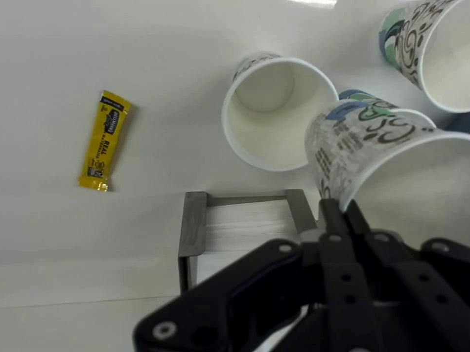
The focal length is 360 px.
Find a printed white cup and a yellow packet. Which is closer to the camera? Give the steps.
Printed white cup: pixel (423, 175), depth ~ 19.9 cm
Yellow packet: pixel (114, 106), depth ~ 34.5 cm
Depths: 19.9 < 34.5
Closer to the camera: printed white cup
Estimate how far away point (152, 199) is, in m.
0.408
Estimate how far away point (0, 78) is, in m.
0.322
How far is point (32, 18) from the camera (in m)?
0.304
